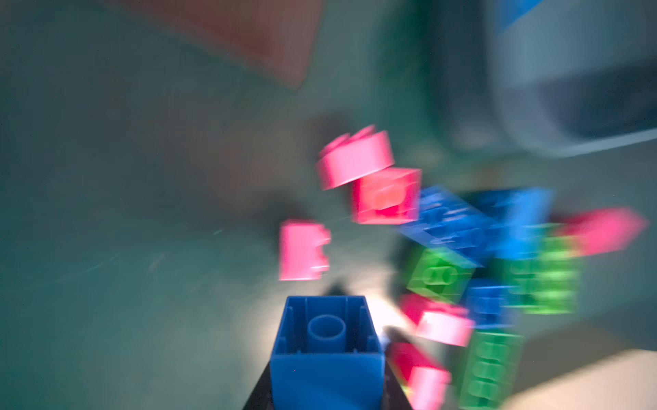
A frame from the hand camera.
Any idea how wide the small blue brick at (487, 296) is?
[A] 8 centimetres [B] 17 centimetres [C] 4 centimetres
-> [C] 4 centimetres
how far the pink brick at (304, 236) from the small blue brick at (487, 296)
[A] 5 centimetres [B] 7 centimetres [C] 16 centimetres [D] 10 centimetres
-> [C] 16 centimetres
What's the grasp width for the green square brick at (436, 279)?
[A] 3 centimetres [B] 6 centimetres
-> [A] 3 centimetres
